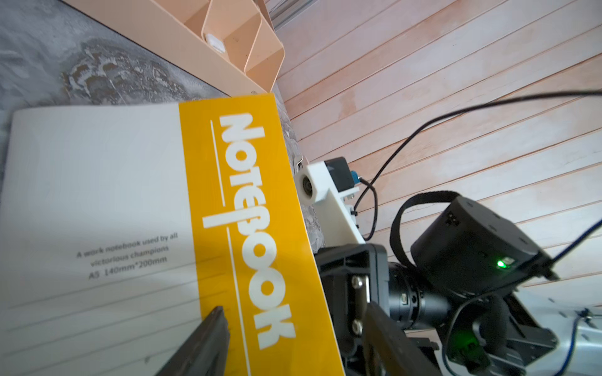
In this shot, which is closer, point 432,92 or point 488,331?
point 488,331

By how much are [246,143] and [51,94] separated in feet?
0.41

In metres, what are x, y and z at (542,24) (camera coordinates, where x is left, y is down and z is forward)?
(-0.543, -0.345, 0.463)

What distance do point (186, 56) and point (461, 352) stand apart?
1.233 ft

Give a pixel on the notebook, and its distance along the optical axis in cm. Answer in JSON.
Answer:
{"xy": [147, 227], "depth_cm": 9.8}

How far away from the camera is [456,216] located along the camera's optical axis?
16.2 centimetres

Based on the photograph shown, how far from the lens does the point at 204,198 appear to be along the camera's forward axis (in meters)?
0.11

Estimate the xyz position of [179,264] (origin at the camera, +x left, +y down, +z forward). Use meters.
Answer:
(0.052, 0.031, 0.095)

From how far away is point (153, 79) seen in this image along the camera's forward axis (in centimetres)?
20.2

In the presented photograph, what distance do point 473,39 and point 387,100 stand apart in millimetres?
216

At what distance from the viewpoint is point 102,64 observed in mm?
162

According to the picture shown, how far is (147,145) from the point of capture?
0.360 ft

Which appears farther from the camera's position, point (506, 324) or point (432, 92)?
point (432, 92)

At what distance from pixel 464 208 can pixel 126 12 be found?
0.30m

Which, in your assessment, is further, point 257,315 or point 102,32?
point 102,32

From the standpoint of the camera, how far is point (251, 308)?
3.60 inches

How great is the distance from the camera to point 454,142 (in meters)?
0.53

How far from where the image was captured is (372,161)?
598mm
